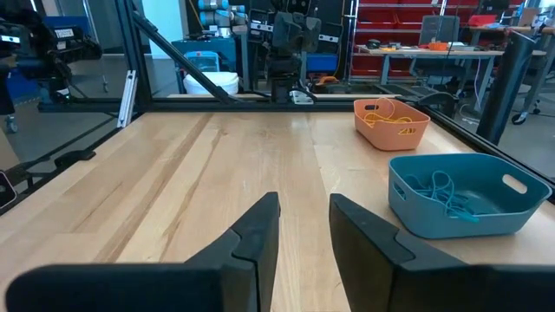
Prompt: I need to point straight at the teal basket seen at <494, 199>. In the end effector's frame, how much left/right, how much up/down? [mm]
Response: right: 267 mm, down: 122 mm

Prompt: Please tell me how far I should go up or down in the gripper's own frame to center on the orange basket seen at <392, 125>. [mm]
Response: down: 64 mm

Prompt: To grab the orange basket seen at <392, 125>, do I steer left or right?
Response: right

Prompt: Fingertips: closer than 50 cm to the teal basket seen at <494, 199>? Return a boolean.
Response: true

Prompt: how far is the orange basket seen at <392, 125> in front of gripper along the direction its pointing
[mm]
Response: 384 mm

